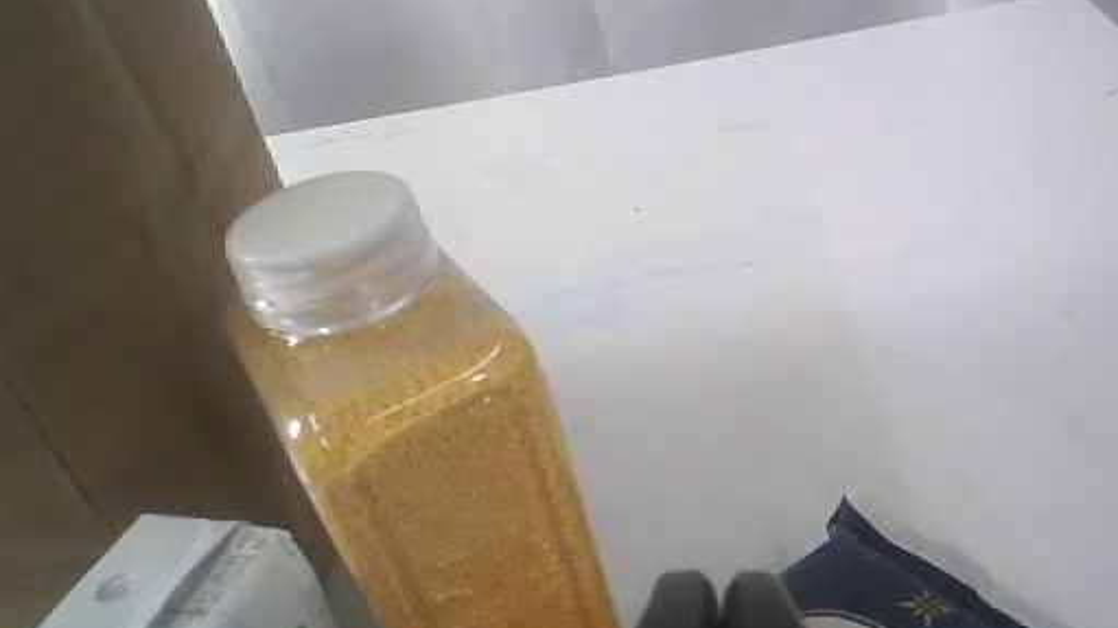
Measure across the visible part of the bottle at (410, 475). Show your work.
True size ≈ 5.3 cm
Edges: (322, 521), (552, 403)
Apparent size = √((552 − 322)² + (521 − 403)²) = 259 px
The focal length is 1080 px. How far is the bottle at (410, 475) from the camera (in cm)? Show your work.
Distance = focal length × true size ÷ apparent size = 1080 × 5.3 ÷ 259 = 22.1 cm
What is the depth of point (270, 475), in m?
0.335
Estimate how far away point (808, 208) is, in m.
0.514
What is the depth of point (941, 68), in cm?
62.2
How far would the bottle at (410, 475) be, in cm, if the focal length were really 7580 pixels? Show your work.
Distance = focal length × true size ÷ apparent size = 7580 × 5.3 ÷ 259 = 155.1 cm
